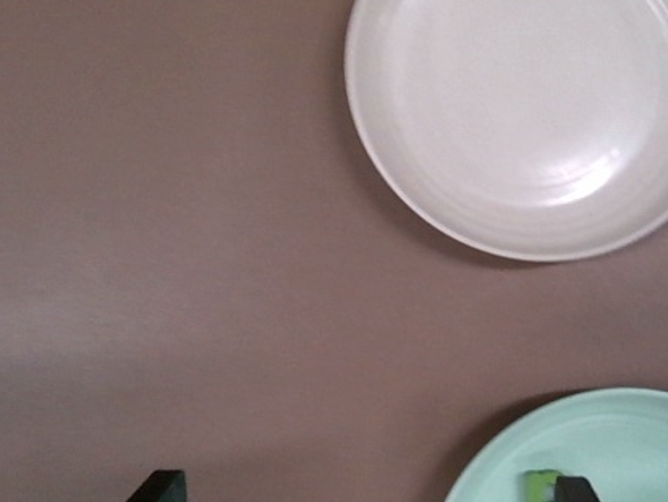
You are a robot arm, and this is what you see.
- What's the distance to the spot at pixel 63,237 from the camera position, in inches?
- roughly 13.9 inches
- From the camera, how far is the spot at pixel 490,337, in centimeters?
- roughly 32.3 centimeters
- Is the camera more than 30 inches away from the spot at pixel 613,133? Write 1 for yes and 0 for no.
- 0
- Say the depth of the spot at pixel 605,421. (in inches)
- roughly 12.0 inches
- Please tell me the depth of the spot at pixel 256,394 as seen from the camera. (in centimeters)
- roughly 33.4 centimeters
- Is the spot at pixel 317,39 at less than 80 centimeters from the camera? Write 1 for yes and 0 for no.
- 1
